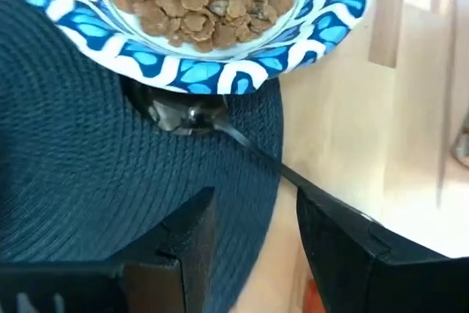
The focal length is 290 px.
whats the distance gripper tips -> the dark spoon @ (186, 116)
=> Close to 81 mm.
